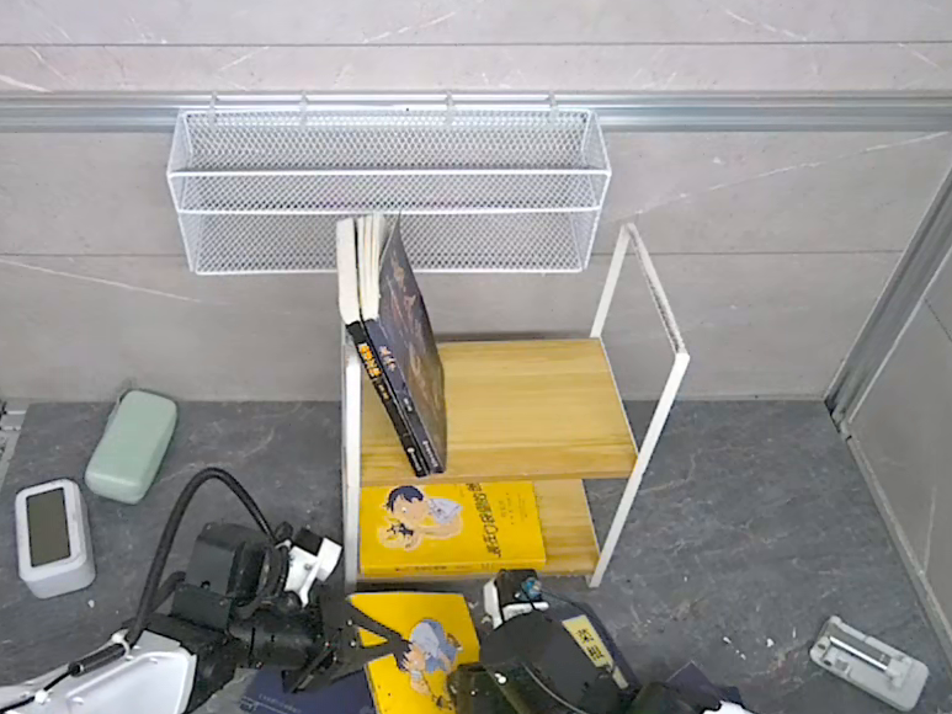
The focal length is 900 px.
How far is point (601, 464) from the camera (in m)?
0.901
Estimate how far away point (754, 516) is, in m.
1.118
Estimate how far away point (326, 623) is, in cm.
78.4
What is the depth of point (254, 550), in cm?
75.0
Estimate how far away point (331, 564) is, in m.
0.864
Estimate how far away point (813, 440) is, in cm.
120.6
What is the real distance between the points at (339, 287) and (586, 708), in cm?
39.3
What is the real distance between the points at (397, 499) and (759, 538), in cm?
44.8
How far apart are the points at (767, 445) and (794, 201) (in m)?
0.319
